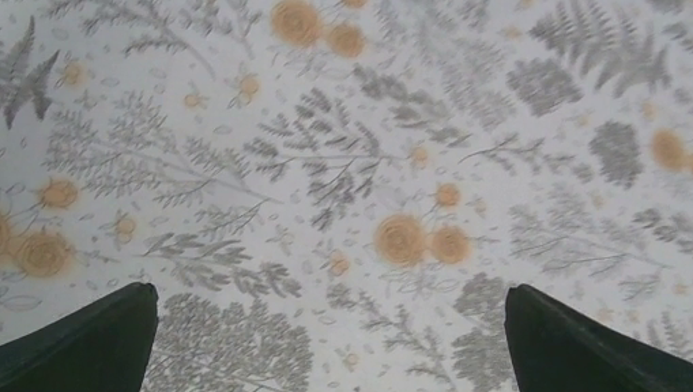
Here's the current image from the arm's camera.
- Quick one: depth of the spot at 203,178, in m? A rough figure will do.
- 0.40 m
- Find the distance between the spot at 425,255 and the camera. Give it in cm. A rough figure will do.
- 44 cm
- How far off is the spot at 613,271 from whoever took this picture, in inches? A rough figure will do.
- 19 in
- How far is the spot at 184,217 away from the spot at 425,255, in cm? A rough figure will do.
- 18 cm
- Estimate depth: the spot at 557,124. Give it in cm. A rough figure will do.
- 51 cm
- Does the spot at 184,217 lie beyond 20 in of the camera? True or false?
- false
